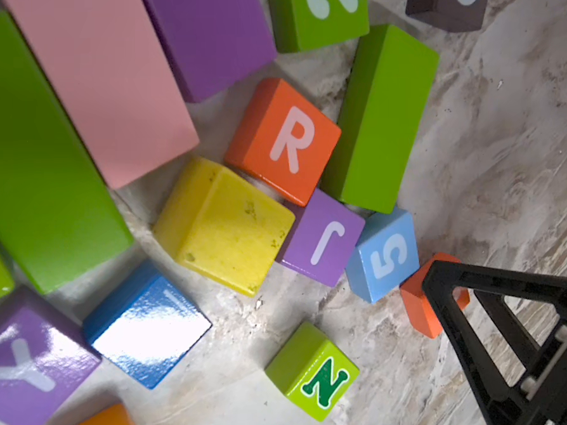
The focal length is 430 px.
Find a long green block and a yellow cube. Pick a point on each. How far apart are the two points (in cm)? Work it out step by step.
Long green block: at (392, 77), depth: about 15.5 cm
Yellow cube: at (223, 228), depth: about 12.3 cm
Gap across the image: about 7.8 cm
Depth gap = 15.5 - 12.3 = 3.2 cm
Total distance = sqrt(gap across the image^2 + depth gap^2) = sqrt(7.8^2 + 3.2^2) = 8.4 cm
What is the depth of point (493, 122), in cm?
21.3
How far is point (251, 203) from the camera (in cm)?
12.5
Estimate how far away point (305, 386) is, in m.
0.18
